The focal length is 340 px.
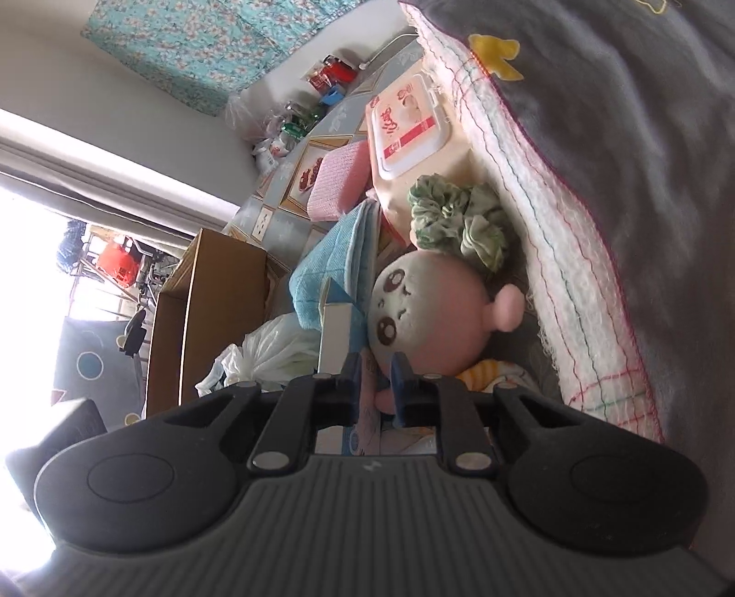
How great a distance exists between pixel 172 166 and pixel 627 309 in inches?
72.04

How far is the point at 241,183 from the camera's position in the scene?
1.759 meters

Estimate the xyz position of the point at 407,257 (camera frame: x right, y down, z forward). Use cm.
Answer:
(2.4, -1.4, 23.4)

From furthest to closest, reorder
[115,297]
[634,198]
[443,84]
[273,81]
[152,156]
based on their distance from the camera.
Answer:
[115,297] → [273,81] → [152,156] → [443,84] → [634,198]

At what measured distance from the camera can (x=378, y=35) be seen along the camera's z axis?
1.460 m

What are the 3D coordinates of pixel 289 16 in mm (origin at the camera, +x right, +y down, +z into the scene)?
(-404, -1280, 1295)

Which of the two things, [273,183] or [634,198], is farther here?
[273,183]

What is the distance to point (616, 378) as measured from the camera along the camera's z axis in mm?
128

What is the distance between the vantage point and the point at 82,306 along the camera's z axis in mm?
1949

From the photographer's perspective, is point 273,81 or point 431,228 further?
point 273,81

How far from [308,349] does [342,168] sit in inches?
8.57

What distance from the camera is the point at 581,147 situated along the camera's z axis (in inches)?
6.70

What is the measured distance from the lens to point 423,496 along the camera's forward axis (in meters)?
0.049

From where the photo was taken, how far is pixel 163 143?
1449 millimetres

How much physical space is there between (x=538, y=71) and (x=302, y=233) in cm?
37.3

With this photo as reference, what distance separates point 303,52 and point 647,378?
6.312ft

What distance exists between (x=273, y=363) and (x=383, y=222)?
167 mm

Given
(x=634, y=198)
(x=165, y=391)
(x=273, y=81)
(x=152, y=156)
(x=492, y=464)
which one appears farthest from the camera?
(x=273, y=81)

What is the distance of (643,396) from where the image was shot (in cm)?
11.5

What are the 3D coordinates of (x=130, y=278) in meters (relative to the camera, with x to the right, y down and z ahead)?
(-1.622, -0.005, 1.911)

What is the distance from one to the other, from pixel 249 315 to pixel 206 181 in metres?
1.415

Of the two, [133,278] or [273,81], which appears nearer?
[273,81]

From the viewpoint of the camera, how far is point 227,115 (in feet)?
5.472
